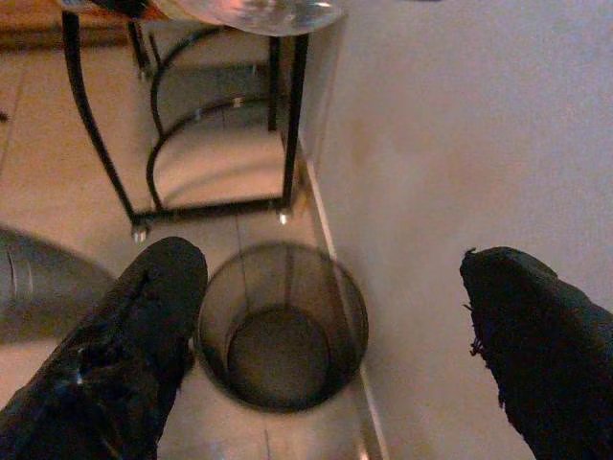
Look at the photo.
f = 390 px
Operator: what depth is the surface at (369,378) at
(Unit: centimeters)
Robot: The surface at (369,378) sits about 72.0 cm away.
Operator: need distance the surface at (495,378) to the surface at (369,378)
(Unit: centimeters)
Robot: I'd say 68.6 cm.
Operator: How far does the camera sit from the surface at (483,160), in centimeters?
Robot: Looks like 29.9 cm.
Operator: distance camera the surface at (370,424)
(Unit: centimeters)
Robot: 70.5 cm, roughly.
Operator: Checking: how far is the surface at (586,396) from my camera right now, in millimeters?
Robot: The surface at (586,396) sits about 62 mm away.
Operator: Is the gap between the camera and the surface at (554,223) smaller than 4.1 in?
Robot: no
